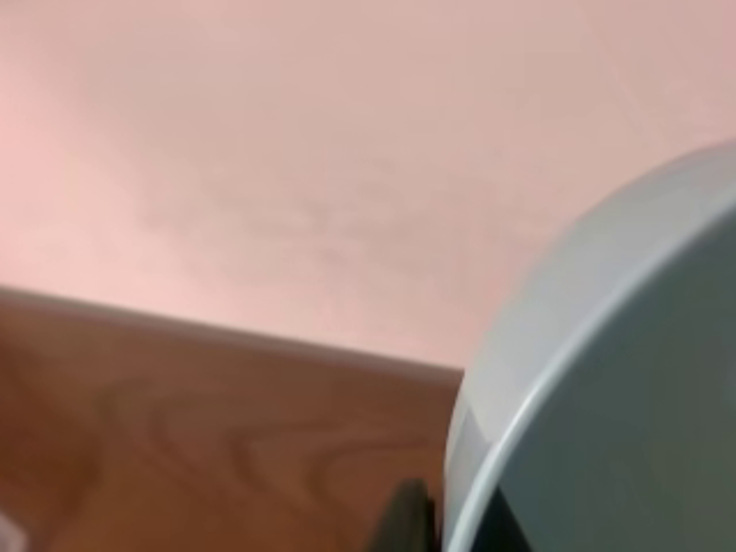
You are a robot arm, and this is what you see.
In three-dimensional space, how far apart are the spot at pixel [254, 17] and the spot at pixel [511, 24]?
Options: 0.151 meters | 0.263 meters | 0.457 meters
0.151 meters
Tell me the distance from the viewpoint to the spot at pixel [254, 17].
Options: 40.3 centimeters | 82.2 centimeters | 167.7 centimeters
40.3 centimeters
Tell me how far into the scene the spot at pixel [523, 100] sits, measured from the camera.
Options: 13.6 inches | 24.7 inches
13.6 inches
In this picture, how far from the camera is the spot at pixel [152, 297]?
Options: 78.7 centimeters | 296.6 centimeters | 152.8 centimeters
78.7 centimeters
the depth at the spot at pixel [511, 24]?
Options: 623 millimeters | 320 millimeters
320 millimeters
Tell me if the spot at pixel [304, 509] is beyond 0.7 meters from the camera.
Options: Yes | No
No
